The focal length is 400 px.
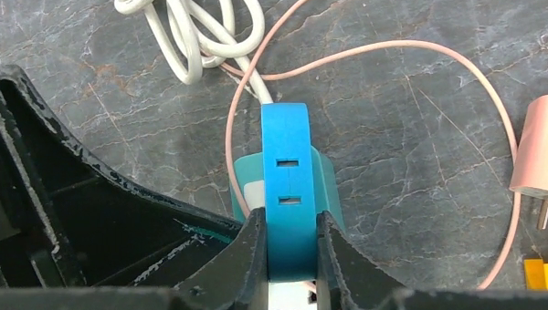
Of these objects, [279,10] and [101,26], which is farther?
[101,26]

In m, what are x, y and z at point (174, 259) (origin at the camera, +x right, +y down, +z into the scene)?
(-0.039, 0.041, 0.156)

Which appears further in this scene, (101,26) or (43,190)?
(101,26)

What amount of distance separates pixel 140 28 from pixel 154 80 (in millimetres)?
42

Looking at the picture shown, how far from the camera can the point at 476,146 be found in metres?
0.193

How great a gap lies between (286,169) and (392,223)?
96mm

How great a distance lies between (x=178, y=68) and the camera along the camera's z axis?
9.48 inches

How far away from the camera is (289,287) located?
0.181 m

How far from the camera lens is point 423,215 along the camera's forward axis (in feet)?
0.641

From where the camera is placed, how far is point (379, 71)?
0.714 feet

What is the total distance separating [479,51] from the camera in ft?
0.662

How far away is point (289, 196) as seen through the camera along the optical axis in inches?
5.01

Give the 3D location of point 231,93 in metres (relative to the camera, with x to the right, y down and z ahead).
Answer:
(-0.025, -0.037, 0.246)

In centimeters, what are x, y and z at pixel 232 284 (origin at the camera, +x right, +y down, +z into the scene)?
(-0.8, 2.6, 8.0)

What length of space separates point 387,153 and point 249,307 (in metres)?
0.157

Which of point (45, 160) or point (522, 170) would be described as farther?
point (522, 170)

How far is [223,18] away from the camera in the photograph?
0.239 meters

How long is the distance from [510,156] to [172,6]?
19.3 cm

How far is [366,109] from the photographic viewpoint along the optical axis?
0.708ft

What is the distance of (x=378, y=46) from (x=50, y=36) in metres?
0.241

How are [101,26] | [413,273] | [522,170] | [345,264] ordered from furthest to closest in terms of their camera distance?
[101,26] > [413,273] > [522,170] > [345,264]

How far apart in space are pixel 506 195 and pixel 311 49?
0.132 meters

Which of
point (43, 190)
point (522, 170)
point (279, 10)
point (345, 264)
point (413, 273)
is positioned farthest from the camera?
point (279, 10)
